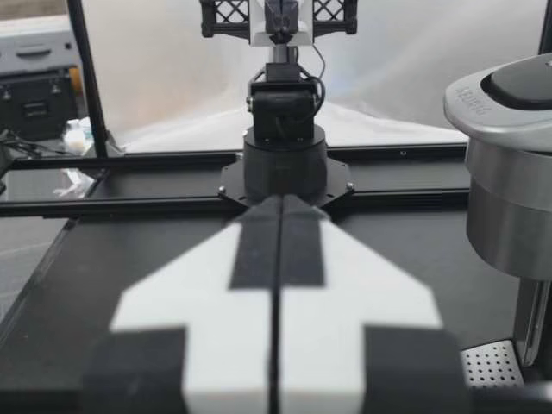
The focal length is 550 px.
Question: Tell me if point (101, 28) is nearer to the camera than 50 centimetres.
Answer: No

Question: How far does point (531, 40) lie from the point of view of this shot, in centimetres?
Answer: Around 87.4 centimetres

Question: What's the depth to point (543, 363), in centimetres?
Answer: Around 44.5 centimetres

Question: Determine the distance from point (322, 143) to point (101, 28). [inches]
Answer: Around 17.7 inches

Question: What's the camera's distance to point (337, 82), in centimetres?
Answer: Around 101.5 centimetres

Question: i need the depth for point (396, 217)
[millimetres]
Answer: Around 778 millimetres

